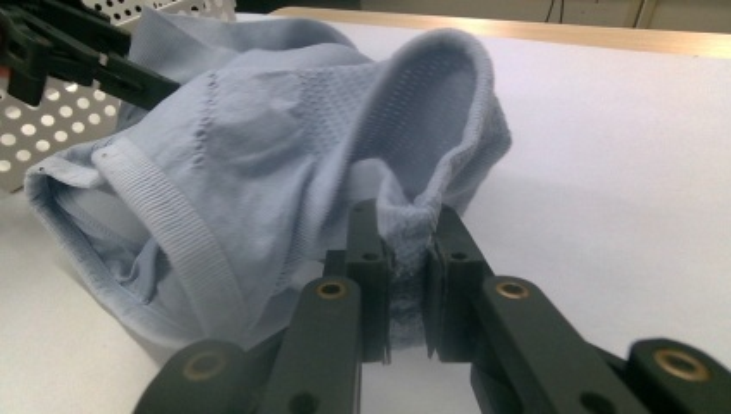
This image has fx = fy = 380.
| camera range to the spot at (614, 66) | 12 in. |
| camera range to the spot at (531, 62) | 13 in. |
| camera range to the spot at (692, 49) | 13 in. |
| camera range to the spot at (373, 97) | 5 in. |
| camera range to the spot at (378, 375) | 6 in. |
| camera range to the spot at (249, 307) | 5 in. |
